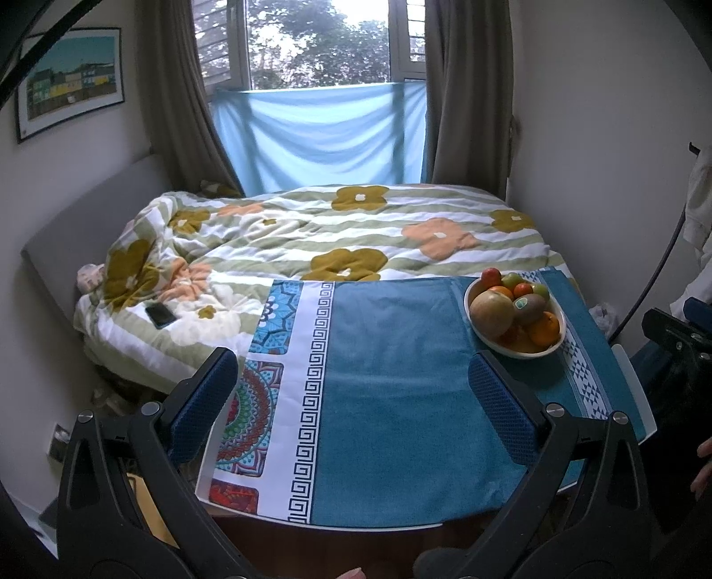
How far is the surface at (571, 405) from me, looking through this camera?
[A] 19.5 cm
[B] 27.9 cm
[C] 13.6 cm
B
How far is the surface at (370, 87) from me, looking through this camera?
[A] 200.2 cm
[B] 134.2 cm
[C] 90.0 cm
B
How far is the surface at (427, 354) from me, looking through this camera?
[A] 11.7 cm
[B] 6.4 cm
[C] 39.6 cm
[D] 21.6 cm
C
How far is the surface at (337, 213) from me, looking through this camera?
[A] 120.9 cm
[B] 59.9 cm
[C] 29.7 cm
A
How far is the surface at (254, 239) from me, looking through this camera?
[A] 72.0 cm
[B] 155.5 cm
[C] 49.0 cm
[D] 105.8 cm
D
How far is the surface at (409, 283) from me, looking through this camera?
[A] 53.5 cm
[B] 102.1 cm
A
